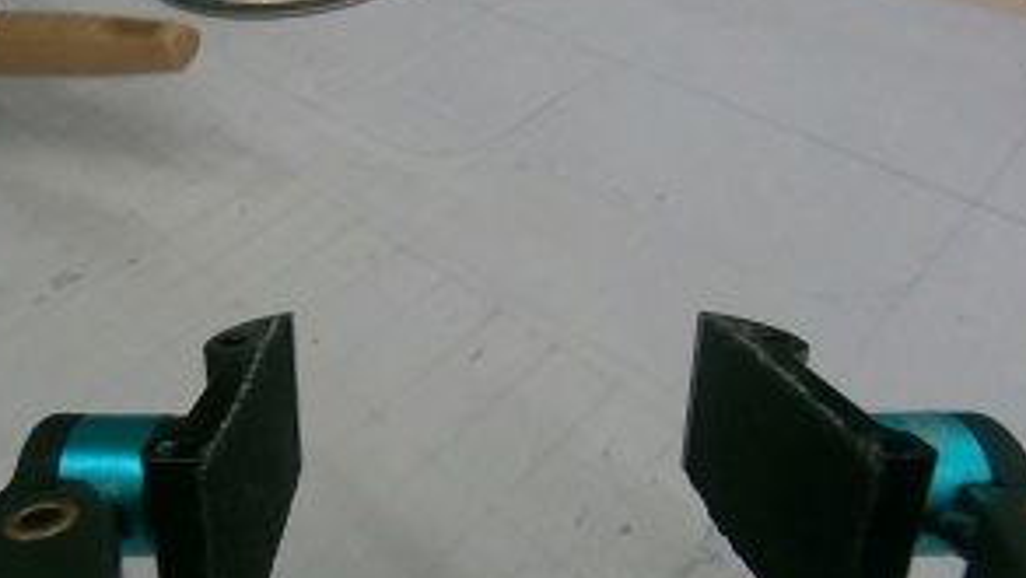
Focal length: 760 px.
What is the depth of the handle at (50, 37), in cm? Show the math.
True size ≈ 1.9 cm
Edges: (50, 12), (50, 75)
Apparent size = 75 - 12 = 63 px
Distance = focal length · true size / apparent size = 760 · 1.9 / 63 = 22.9 cm
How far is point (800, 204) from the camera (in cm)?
23.4
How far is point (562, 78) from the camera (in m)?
0.291
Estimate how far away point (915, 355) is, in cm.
19.3
